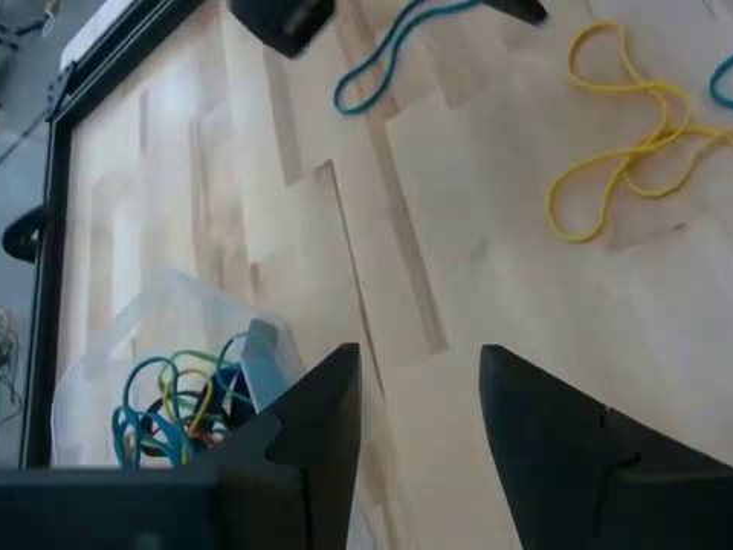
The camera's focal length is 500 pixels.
Input: Who is nearer to the camera, pixel (223,405) or pixel (23,110)?
(A) pixel (23,110)
(B) pixel (223,405)
Output: B
Input: What is the distance between the camera and pixel (500,495)?
(A) 82.1 centimetres
(B) 22.2 centimetres
(C) 42.7 centimetres
Output: B
Input: Estimate the extra distance from the camera to pixel (368,121) compared with pixel (587,442).
(A) 39.4 centimetres
(B) 26.8 centimetres
Output: B
Input: Looking at this photo, would you say pixel (116,387) is nearer to the camera than pixel (319,526)?
(A) No
(B) Yes
Output: A
